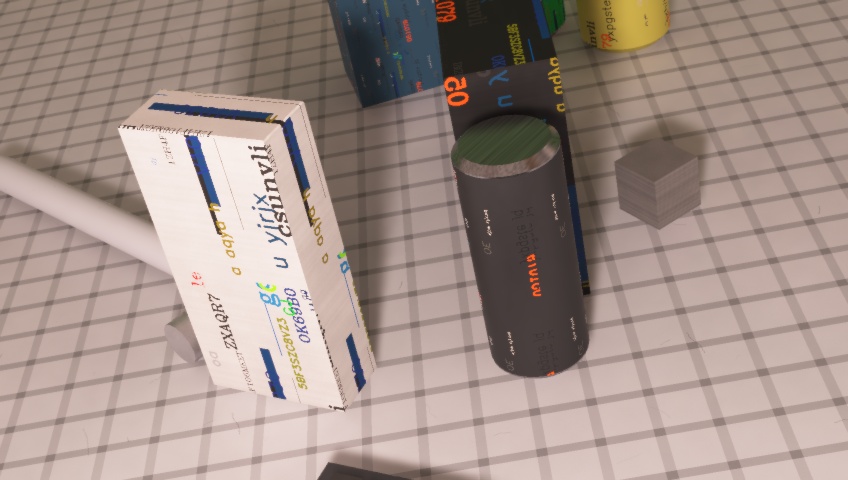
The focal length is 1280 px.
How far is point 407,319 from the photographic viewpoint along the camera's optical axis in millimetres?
731

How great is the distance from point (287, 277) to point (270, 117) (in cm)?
8.3

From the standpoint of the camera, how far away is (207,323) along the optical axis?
682mm

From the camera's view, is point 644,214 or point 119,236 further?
point 119,236

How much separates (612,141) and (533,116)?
204mm

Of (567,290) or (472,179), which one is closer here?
(472,179)

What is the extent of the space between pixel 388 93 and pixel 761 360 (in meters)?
0.39

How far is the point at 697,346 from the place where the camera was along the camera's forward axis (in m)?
0.67

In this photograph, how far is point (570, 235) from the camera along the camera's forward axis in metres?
0.63

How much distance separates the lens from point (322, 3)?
3.634 ft

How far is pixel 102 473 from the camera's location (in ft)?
2.21

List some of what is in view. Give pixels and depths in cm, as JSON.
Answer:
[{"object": "box", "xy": [252, 243], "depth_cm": 62.6}, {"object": "cube", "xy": [658, 183], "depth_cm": 73.8}]

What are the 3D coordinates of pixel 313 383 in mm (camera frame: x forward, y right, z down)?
(673, -58, 75)

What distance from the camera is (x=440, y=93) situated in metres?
0.94

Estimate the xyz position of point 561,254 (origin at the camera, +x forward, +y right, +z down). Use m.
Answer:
(0.628, 0.067, 0.007)

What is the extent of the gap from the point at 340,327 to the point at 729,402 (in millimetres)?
199

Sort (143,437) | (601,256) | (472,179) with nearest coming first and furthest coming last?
(472,179) → (143,437) → (601,256)

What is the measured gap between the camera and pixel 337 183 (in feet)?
2.83
